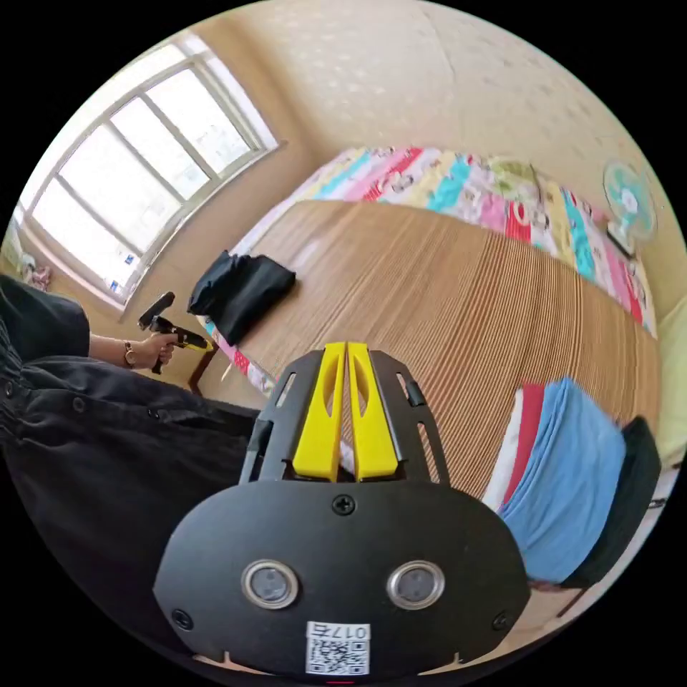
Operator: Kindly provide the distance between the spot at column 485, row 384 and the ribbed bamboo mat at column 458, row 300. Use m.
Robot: Straight line: 0.228 m.
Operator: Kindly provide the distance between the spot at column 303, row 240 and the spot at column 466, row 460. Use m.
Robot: Straight line: 0.942 m.
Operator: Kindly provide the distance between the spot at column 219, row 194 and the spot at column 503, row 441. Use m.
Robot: Straight line: 1.962 m.
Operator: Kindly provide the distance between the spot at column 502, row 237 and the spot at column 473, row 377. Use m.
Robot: Straight line: 0.509 m.
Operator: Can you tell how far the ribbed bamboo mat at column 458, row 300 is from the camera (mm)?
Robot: Around 474 mm.
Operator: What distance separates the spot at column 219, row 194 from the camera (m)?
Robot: Around 1.007 m.
